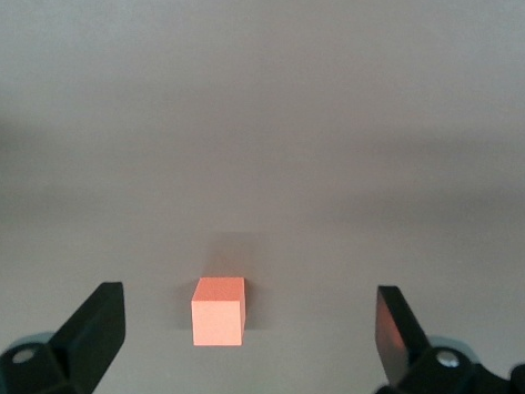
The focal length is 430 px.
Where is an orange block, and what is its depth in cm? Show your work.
Pixel: (219, 296)
Endpoints: (218, 278), (218, 345)
Size in the image = 345 - 278 = 67 px
Real size ≈ 8.3 cm
Depth = focal length × real size / size in the image = 430 × 8.3 / 67 = 53.3 cm
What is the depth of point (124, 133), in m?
0.54
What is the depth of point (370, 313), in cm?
60.0
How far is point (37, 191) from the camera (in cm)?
55.8
